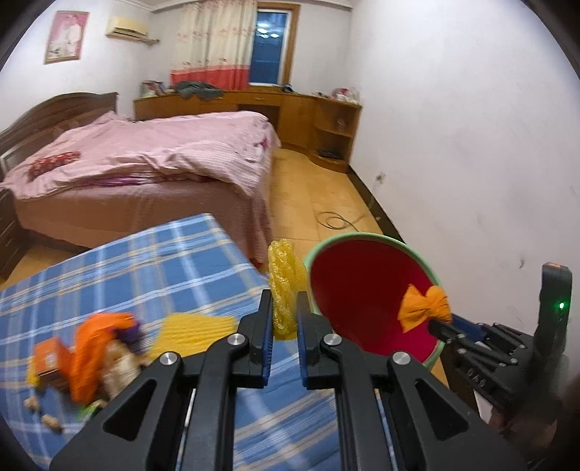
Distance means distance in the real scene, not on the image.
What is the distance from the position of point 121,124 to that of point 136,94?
130.6 centimetres

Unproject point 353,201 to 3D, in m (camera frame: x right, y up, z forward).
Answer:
(0.573, 0.330, 1.855)

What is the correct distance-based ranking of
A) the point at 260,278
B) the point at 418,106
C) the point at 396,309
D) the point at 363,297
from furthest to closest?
the point at 418,106
the point at 363,297
the point at 396,309
the point at 260,278

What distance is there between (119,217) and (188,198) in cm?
36.6

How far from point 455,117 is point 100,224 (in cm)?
174.8

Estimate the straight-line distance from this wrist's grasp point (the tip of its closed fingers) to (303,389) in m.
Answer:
0.128

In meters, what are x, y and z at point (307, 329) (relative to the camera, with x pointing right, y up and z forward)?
(0.008, -0.036, 0.084)

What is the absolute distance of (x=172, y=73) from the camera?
7.724 ft

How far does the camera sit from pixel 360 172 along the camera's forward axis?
199.6cm

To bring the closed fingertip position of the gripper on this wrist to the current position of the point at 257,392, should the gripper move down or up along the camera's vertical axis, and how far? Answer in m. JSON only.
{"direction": "down", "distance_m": 0.114}

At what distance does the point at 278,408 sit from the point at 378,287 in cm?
30.6

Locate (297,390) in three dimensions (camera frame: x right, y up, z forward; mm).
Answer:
(10, -150, 184)

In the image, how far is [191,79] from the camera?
2.479 m

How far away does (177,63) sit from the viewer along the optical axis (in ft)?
7.475

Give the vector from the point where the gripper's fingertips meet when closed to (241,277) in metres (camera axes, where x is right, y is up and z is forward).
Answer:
(-0.063, -0.018, 0.169)

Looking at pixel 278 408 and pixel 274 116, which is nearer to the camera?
pixel 278 408

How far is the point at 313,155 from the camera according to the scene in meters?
2.552

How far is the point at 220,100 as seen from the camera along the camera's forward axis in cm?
251.2

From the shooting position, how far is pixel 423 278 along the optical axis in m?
0.328

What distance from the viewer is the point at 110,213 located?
736mm

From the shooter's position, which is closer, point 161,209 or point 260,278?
point 260,278

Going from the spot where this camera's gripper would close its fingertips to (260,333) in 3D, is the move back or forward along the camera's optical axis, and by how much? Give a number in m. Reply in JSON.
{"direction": "back", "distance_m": 0.050}

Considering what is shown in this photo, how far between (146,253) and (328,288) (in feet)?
1.046

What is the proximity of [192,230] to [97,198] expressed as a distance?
749 millimetres

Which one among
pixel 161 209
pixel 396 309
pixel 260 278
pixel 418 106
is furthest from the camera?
pixel 418 106

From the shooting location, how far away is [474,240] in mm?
676

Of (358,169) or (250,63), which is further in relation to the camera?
(250,63)
